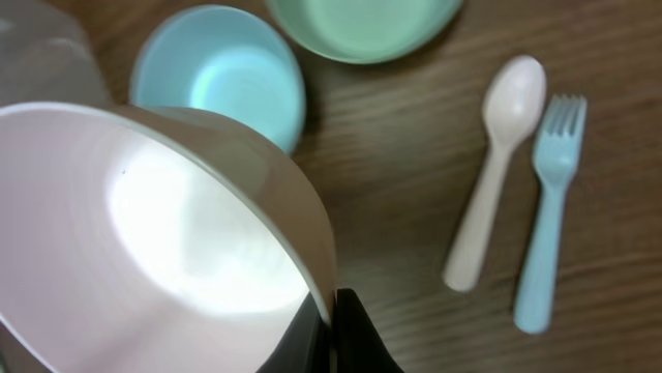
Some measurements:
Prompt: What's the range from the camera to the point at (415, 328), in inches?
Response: Approx. 10.0 in.

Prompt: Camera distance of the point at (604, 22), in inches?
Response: Approx. 8.1 in.

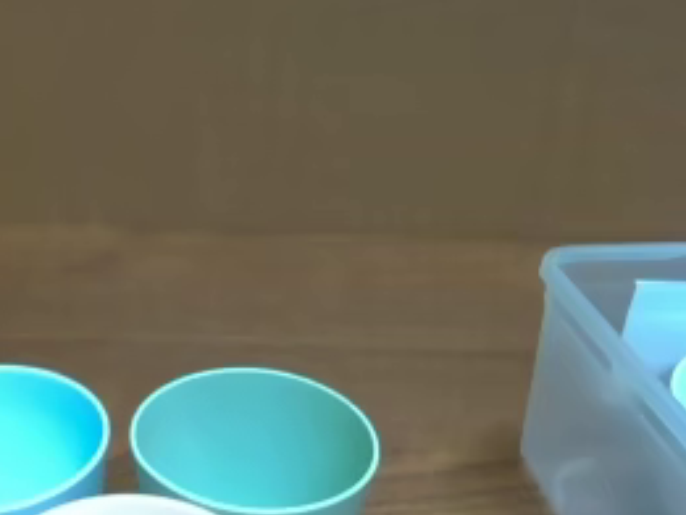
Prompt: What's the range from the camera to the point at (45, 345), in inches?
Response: Approx. 17.7 in.

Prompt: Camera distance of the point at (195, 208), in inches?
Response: Approx. 23.8 in.

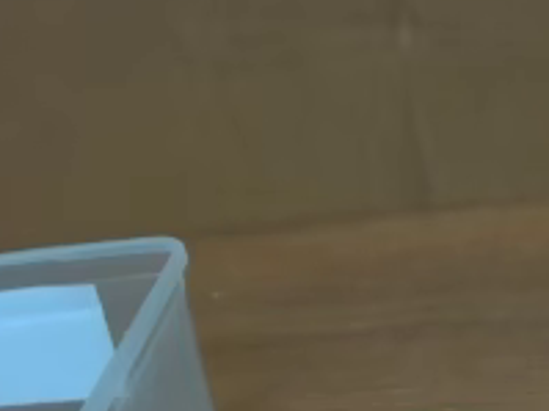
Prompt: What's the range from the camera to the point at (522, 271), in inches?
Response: Approx. 20.5 in.

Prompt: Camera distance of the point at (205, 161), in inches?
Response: Approx. 26.1 in.

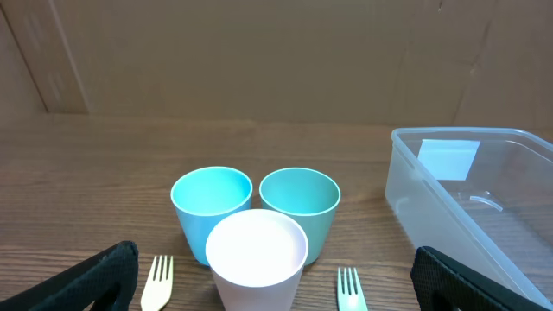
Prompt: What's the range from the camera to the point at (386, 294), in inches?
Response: Approx. 10.6 in.

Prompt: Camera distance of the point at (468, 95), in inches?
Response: Approx. 23.0 in.

